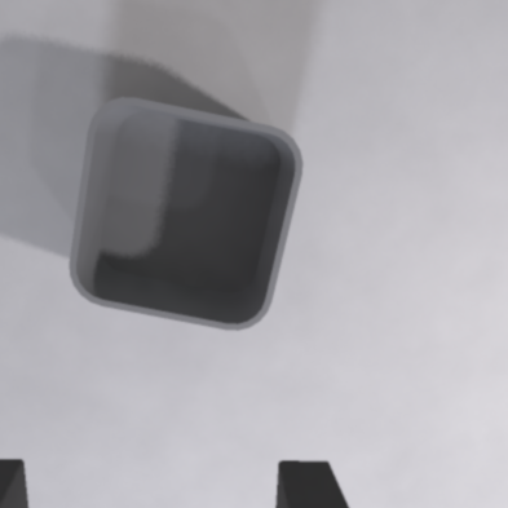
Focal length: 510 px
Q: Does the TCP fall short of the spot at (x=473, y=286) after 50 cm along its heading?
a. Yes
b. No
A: b
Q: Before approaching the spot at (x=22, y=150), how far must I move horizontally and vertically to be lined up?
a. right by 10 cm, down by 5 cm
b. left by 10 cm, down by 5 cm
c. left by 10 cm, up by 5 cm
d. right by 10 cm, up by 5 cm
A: c
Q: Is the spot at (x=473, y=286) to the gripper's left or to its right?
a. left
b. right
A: b
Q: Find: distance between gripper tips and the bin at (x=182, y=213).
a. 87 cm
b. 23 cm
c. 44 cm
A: b
